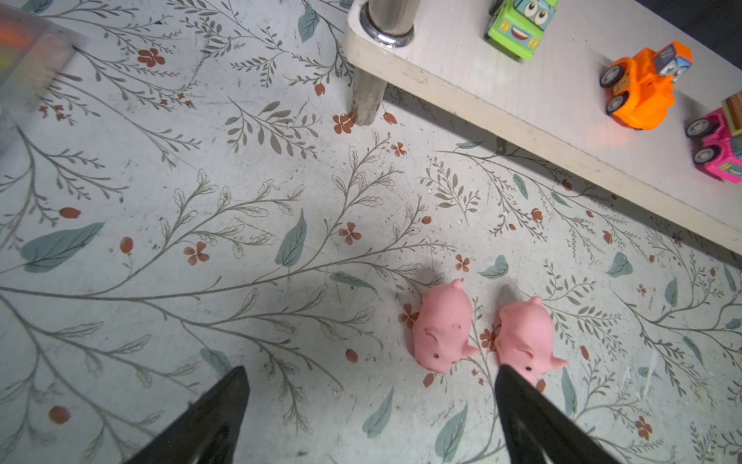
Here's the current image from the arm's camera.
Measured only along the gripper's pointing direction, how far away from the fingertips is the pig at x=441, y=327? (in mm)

45 millimetres

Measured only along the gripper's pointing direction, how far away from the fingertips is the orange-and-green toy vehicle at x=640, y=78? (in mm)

121 millimetres

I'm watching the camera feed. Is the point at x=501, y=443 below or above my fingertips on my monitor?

Below

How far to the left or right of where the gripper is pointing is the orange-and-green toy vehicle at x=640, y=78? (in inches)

7 inches right

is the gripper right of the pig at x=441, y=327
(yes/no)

No

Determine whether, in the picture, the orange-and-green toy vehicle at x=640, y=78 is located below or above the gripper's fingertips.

Above

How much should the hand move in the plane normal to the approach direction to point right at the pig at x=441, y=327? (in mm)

40 millimetres right, 21 millimetres down

